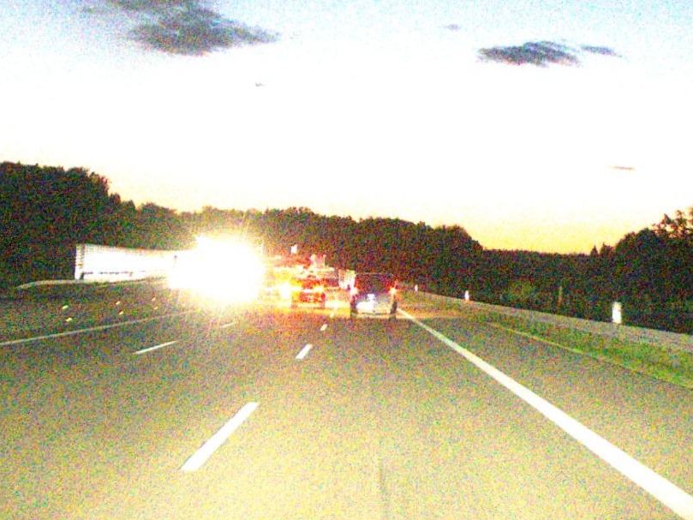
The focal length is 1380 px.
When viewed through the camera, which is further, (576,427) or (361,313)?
(361,313)

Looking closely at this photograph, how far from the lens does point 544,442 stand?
46.1 ft

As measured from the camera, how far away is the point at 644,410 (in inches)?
705

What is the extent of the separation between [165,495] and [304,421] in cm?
574

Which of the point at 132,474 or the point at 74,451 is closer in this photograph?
the point at 132,474

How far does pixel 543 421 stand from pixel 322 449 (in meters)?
4.04

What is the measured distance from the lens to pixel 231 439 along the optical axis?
1405 cm

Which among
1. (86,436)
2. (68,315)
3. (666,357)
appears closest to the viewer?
(86,436)

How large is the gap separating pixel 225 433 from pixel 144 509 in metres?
4.90

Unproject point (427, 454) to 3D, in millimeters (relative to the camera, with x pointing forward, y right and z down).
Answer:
(12914, 763, 1737)

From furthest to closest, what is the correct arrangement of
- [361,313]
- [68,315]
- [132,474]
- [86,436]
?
[361,313], [68,315], [86,436], [132,474]

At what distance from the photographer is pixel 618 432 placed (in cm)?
1513

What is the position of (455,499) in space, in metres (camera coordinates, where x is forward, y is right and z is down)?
(10.09, 0.80, 1.67)

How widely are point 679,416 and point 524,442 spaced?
12.8 feet

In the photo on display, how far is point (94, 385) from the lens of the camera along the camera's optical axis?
20.7m

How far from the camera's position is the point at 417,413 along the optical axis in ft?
56.2

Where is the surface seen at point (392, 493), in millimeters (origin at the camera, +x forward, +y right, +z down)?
(10424, 349, 1677)

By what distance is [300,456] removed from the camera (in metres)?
12.7

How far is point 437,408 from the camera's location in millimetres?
17919

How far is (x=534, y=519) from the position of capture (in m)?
9.27

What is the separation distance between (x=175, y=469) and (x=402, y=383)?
443 inches

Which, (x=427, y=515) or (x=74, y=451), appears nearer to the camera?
(x=427, y=515)

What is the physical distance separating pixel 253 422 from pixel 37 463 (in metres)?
4.16
